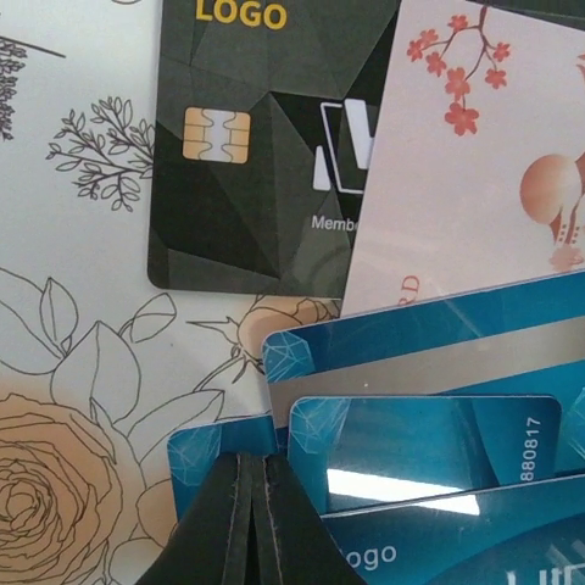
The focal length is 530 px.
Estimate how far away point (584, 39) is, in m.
0.097
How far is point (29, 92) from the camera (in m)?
0.085
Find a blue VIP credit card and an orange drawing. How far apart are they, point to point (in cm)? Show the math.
Blue VIP credit card: at (390, 447), depth: about 9.9 cm
Orange drawing: at (562, 182), depth: about 9.8 cm
Gap in the image plane: about 5.9 cm
Depth gap = 9.9 - 9.8 = 0.1 cm
Distance = sqrt(gap in the image plane^2 + depth gap^2) = sqrt(5.9^2 + 0.1^2) = 5.9 cm
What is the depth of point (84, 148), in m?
0.088
